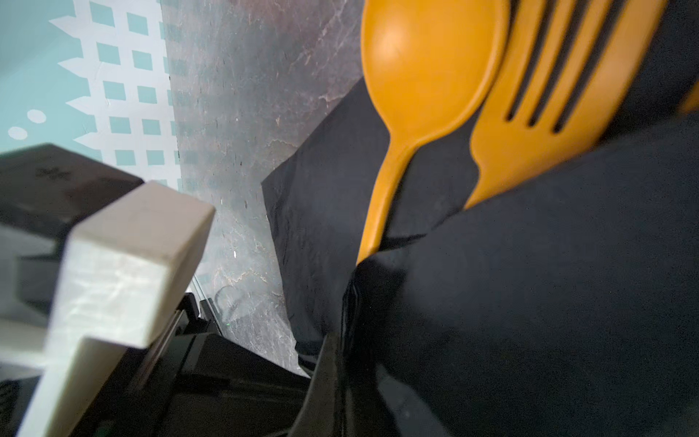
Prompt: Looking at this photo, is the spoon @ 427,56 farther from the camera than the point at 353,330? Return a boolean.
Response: False

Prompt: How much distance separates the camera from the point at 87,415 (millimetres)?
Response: 85

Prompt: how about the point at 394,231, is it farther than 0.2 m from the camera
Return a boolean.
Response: False

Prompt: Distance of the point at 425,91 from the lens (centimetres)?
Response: 6.8

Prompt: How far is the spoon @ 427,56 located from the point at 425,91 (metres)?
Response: 0.008

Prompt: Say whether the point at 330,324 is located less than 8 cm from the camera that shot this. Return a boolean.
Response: False

